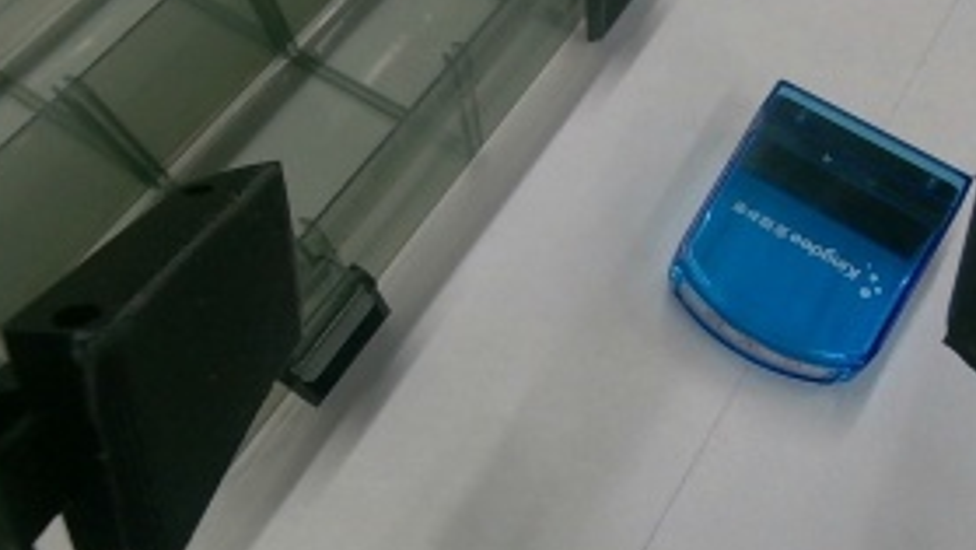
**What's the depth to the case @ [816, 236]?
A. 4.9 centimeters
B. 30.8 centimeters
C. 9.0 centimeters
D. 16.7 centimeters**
D

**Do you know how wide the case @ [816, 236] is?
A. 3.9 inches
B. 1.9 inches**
B

